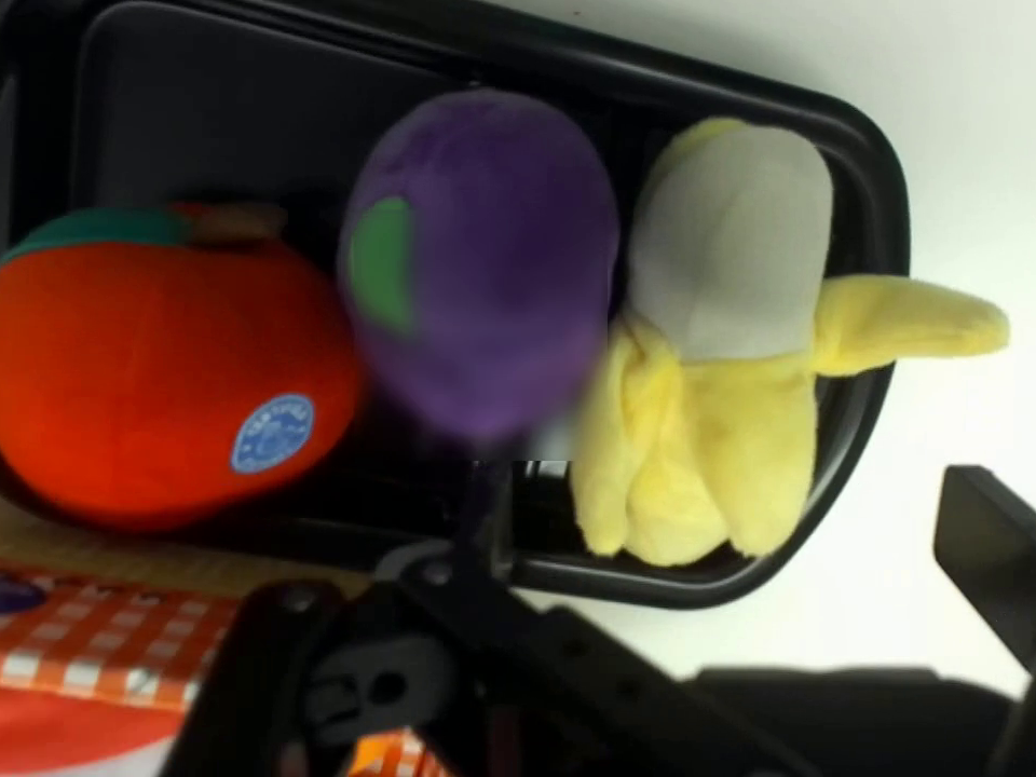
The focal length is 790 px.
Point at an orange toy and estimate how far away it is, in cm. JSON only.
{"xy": [154, 367], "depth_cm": 16.0}
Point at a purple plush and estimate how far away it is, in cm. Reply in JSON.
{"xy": [489, 260], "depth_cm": 16.1}
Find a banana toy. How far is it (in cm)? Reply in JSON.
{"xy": [726, 432], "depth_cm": 18.5}
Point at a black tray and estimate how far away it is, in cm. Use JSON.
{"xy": [694, 72], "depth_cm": 19.8}
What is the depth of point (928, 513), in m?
0.281
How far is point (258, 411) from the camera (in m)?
0.171
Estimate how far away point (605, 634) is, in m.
0.095
